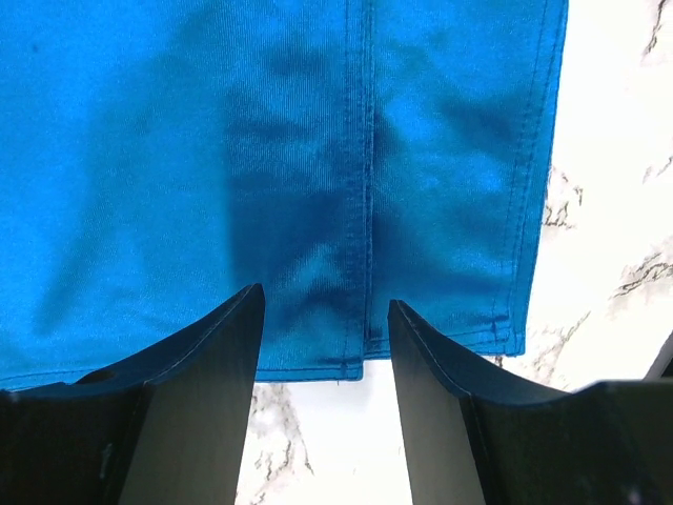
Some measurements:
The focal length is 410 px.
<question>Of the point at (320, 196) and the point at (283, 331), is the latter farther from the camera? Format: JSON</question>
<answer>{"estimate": true}</answer>
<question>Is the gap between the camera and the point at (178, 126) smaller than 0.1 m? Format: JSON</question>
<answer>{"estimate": false}</answer>
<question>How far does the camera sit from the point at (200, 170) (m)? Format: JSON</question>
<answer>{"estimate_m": 0.14}</answer>
